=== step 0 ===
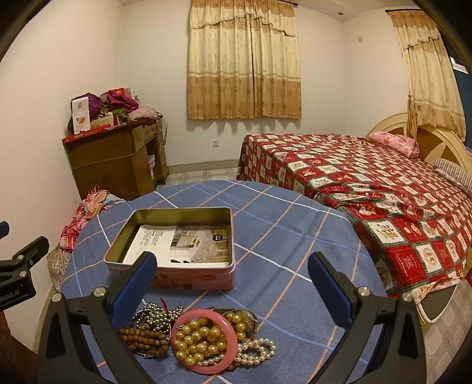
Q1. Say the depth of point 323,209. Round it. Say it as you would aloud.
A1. Thirty-eight centimetres

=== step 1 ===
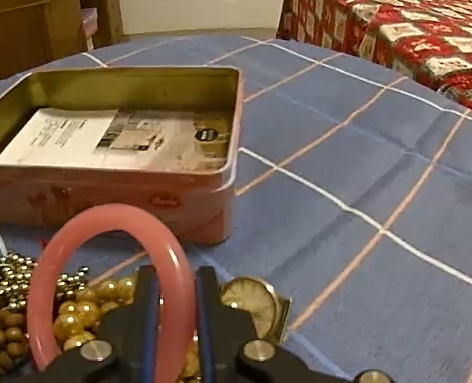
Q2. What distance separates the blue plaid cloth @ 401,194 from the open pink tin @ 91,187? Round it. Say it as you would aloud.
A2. Twenty centimetres

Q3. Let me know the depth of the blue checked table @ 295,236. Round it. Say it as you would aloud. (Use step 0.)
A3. Thirty-two centimetres

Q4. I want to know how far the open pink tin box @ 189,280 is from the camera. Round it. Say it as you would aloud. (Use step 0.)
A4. Twenty-two centimetres

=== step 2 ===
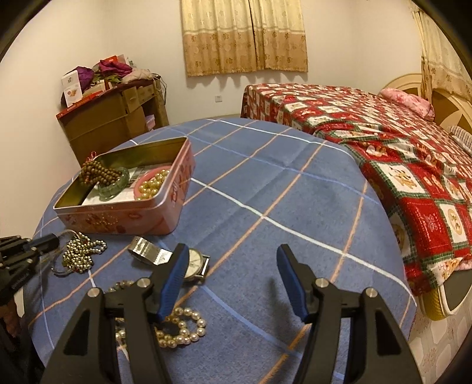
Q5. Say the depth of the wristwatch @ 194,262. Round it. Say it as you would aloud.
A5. Fourteen centimetres

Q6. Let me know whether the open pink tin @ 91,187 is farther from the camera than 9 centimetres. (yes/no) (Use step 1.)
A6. Yes

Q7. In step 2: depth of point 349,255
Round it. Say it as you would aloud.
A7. Thirteen centimetres

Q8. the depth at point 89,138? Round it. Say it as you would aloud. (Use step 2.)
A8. Ninety-seven centimetres

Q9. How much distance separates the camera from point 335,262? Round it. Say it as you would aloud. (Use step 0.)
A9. Twenty-five centimetres

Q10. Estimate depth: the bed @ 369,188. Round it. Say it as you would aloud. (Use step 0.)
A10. Forty-six centimetres

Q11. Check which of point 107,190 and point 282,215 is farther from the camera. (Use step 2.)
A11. Point 107,190

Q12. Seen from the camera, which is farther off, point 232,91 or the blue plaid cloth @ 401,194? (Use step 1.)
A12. Point 232,91

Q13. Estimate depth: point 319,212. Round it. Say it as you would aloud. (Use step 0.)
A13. Thirty-seven centimetres

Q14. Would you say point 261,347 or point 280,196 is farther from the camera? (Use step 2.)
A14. Point 280,196

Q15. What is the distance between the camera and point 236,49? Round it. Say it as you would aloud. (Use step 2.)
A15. One hundred fifty-three centimetres

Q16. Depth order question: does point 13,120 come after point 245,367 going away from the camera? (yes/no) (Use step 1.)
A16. Yes

